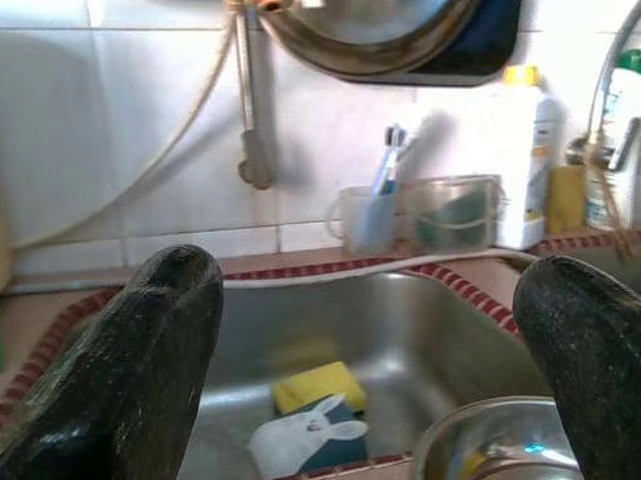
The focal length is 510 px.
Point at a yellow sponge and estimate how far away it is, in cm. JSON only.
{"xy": [328, 379], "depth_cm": 60.8}
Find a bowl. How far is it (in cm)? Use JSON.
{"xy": [501, 454], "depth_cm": 27.7}
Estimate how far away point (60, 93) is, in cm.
56.3
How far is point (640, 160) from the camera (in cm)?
71.4
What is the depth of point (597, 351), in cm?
7.6
